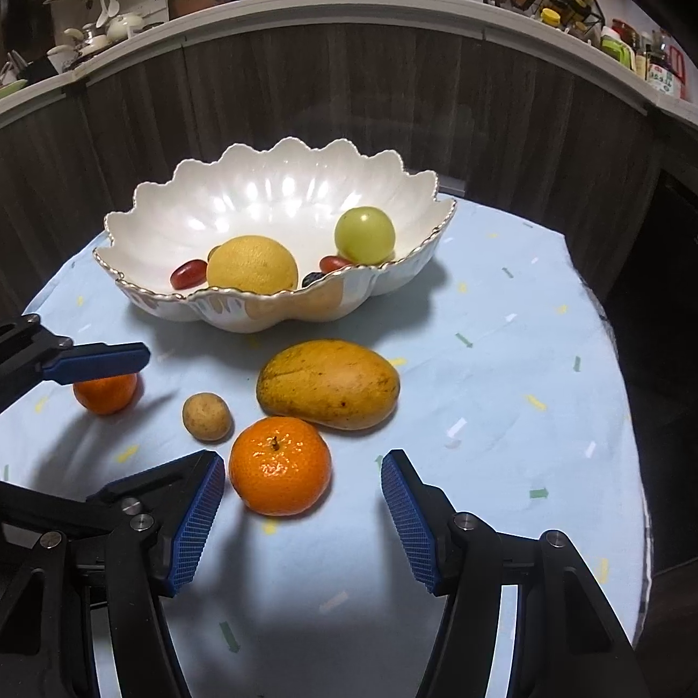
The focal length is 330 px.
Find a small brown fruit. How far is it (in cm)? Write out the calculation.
Pixel: (206, 415)
Endpoints: (195, 394), (219, 442)
Size in the image = sqrt((219 - 195)^2 + (442 - 394)^2) = 54 px
Actual size: about 2.9 cm
Depth = focal length * actual size / size in the image = 330 * 2.9 / 54 = 17.7 cm
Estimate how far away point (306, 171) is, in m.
0.317
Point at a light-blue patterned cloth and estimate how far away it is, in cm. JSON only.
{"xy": [512, 376], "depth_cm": 18.5}
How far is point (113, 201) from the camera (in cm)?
80.6
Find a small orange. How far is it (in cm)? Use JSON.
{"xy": [106, 391], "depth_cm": 17.2}
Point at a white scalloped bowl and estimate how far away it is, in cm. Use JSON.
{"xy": [275, 161], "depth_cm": 31.9}
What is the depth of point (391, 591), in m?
0.122
